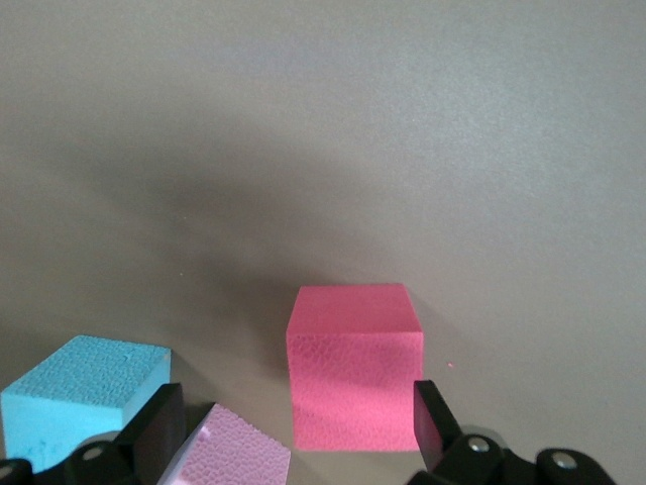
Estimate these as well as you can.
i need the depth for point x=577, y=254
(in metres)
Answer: 0.208m
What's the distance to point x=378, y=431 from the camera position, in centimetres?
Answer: 17.5cm
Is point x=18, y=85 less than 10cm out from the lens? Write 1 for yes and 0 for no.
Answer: 0
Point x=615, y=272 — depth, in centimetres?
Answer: 20.9cm
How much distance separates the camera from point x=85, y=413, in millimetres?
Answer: 181mm
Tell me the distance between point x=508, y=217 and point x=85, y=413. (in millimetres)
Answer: 230mm
